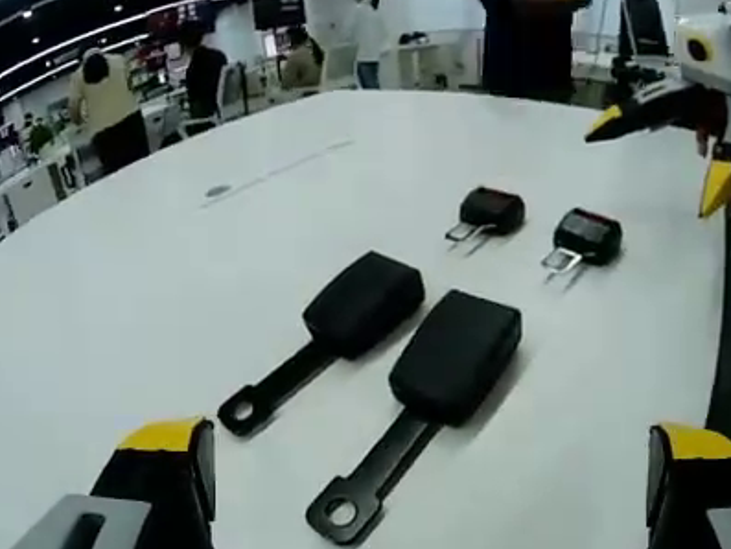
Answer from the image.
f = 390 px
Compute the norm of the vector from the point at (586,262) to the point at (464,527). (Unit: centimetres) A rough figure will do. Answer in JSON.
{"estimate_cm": 23}
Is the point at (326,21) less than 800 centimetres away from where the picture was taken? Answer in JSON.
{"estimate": true}
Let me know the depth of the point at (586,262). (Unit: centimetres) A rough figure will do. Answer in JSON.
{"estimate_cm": 28}
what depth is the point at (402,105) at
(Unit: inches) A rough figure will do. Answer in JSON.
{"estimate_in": 32}
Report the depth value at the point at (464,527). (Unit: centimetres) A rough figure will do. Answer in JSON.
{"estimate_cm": 15}
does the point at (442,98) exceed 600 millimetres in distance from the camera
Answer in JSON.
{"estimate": true}
